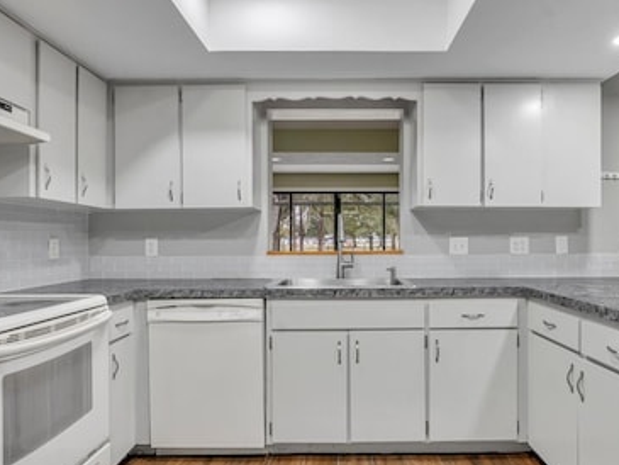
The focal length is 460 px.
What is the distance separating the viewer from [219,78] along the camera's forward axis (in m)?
2.79

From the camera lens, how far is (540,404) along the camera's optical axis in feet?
7.09

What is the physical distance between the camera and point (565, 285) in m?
2.34

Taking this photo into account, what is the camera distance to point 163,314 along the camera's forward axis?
2.43 metres

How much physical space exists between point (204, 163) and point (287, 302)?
988 mm

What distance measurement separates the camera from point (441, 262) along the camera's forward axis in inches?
116

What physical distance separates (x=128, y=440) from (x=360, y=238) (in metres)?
1.88

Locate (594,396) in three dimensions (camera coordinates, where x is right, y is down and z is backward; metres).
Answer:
(1.08, 0.62, -1.70)

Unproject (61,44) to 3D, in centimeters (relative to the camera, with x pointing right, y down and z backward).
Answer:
(-118, -90, -231)

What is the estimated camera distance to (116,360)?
226 cm

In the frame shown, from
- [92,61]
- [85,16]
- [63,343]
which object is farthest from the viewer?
[92,61]

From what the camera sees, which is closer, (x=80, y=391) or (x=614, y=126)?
(x=80, y=391)

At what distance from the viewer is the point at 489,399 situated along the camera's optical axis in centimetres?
234

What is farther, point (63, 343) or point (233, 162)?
point (233, 162)

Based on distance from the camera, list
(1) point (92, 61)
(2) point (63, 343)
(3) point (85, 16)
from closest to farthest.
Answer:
(2) point (63, 343) → (3) point (85, 16) → (1) point (92, 61)

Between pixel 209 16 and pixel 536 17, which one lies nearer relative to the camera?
pixel 536 17

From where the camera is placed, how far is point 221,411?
7.89 feet

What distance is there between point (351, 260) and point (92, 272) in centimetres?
166

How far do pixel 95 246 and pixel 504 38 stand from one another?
8.72 ft

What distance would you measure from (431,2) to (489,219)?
4.48 ft

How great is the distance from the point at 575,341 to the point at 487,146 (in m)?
1.27

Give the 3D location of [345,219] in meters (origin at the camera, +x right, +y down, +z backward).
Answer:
(0.26, -0.09, -3.33)

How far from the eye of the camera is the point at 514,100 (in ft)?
8.77
